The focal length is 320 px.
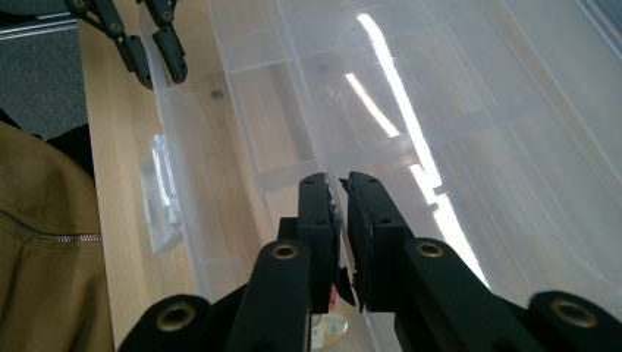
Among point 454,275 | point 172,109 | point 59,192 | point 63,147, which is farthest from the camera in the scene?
point 63,147

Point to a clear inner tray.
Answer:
(382, 110)

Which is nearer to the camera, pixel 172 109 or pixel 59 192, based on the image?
pixel 172 109

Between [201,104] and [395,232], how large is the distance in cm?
30.3

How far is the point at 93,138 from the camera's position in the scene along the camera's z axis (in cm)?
31.1

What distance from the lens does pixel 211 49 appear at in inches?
14.24

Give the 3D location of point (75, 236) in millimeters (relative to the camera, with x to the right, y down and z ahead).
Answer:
(-226, 59, 304)

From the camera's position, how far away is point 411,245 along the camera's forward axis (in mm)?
70

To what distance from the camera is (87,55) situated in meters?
0.347

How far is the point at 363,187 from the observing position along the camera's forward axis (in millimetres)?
96

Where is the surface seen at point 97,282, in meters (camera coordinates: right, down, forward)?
(-0.193, 0.097, 0.287)

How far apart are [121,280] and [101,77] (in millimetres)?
217

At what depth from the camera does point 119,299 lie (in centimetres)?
25.7

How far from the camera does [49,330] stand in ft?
0.849

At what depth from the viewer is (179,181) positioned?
0.199 m

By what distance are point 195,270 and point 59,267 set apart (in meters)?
0.200

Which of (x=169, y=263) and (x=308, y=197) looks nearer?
(x=308, y=197)
